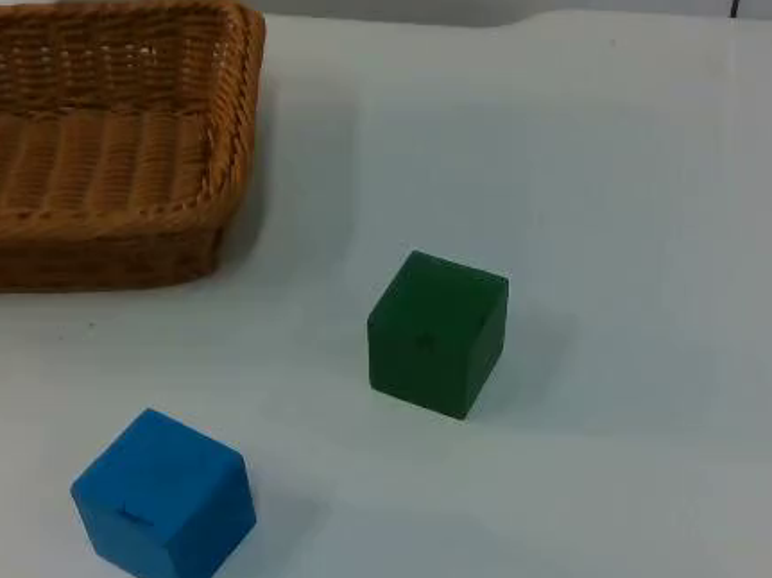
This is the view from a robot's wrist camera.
- To get the blue cube located at (165, 507) to the basket located at (29, 145), which way does it have to go in the frame: down or up?
(a) down
(b) up
- (b)
- Does the blue cube located at (165, 507) measure more than 90 millimetres in width?
(a) No
(b) Yes
- (a)
- Left or right: which way does the basket located at (29, 145) travel to reach the blue cube located at (165, 507) in this shot?
(a) right
(b) left
- (a)
- The direction from the green cube located at (436, 328) to the basket located at (29, 145) in the image: down or up?
(a) down
(b) up
- (b)
- which way does the green cube located at (436, 328) need to move to get to the blue cube located at (165, 507)? left or right?
(a) right
(b) left
- (b)
- So to get the basket located at (29, 145) to the blue cube located at (165, 507), are we moving it closer to the camera or farther from the camera?
(a) farther
(b) closer
- (b)
